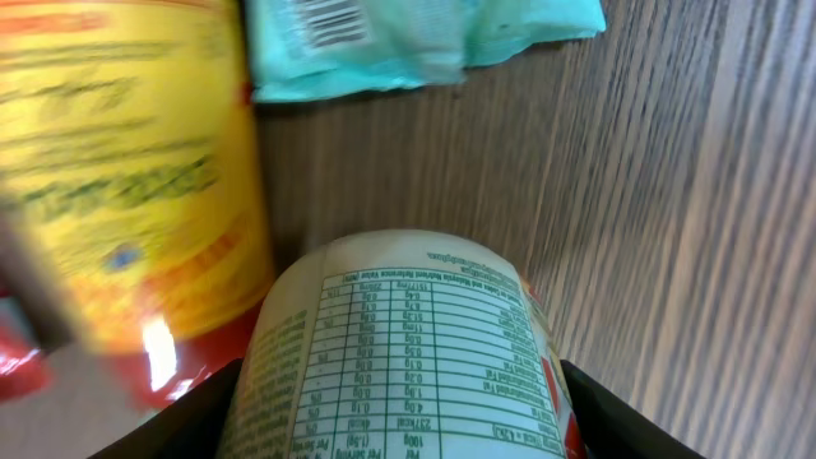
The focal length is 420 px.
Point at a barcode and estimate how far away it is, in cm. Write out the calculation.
Position in the image: (333, 18)
Edge pixels: (302, 24), (366, 24)
Size in the image = 366 - 302 = 64 px
Actual size ≈ 1.5 cm
Distance = focal length × actual size / size in the image = 420 × 1.5 / 64 = 9.8 cm
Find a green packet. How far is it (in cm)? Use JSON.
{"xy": [335, 49], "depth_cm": 10.1}
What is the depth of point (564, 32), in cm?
10.1
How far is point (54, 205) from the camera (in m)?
0.082
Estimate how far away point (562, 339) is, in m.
0.125
